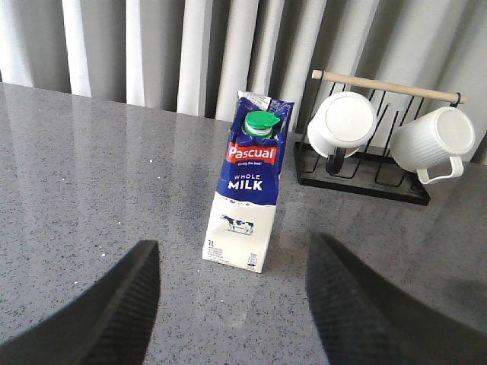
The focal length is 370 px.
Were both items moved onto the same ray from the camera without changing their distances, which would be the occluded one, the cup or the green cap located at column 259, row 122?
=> The cup.
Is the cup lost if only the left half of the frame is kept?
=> Yes.
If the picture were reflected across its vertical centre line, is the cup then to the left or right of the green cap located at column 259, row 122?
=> Left.
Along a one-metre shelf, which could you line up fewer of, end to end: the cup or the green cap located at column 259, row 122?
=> The cup.
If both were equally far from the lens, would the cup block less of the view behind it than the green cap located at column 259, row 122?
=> No.
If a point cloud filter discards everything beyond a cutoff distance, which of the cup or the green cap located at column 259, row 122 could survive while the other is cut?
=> The green cap.
